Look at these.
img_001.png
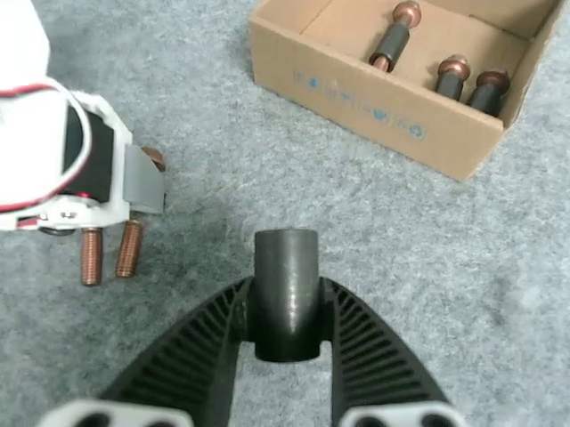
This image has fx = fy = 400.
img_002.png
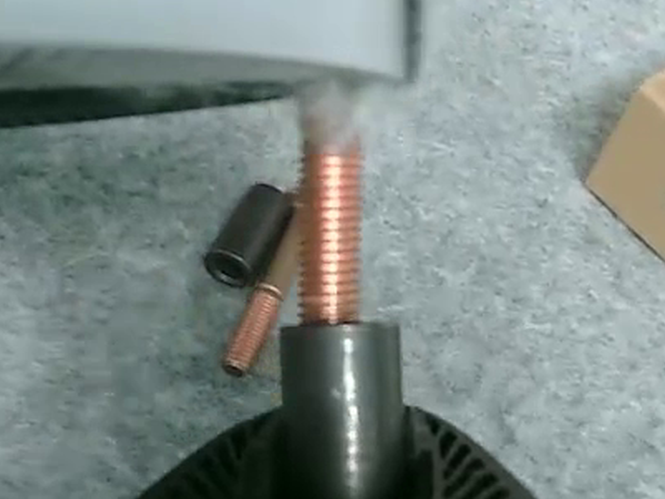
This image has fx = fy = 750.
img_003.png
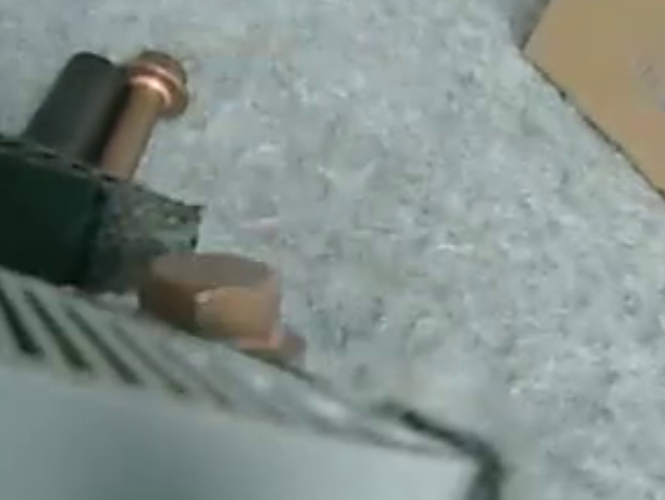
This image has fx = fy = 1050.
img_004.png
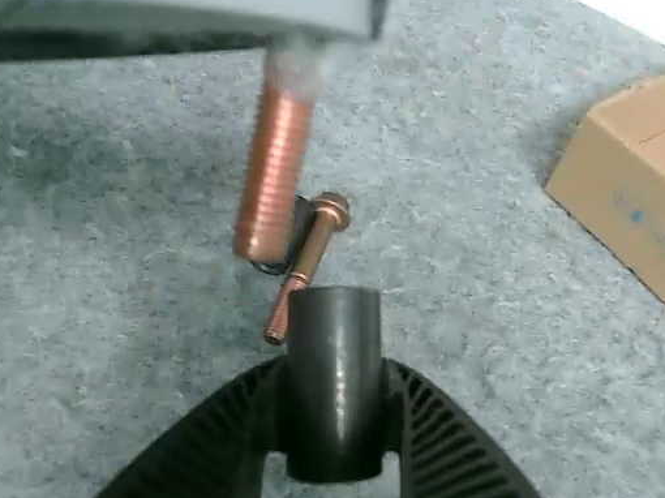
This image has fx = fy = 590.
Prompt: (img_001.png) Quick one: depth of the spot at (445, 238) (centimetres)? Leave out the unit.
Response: 22.0

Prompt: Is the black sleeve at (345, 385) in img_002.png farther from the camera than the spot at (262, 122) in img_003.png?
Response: Nope

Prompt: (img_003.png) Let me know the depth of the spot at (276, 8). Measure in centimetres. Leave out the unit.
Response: 31.7

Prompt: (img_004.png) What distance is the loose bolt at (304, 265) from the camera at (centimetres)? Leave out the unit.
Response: 23.9

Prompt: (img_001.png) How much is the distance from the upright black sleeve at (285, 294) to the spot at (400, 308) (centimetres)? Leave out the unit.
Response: 11.0

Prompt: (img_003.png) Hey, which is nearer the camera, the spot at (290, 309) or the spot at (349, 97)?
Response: spot at (290, 309)

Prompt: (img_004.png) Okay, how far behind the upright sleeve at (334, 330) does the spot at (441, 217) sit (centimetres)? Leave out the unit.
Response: 16.7

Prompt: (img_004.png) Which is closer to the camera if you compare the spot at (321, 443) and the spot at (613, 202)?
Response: spot at (321, 443)

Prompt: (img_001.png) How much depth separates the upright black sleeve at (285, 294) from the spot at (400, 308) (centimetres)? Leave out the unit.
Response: 9.1

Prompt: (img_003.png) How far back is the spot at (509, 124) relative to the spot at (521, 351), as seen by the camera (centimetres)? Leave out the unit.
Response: 4.5

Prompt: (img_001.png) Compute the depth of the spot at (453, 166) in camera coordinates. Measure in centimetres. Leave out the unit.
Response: 23.0

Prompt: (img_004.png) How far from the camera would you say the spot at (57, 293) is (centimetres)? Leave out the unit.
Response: 22.9

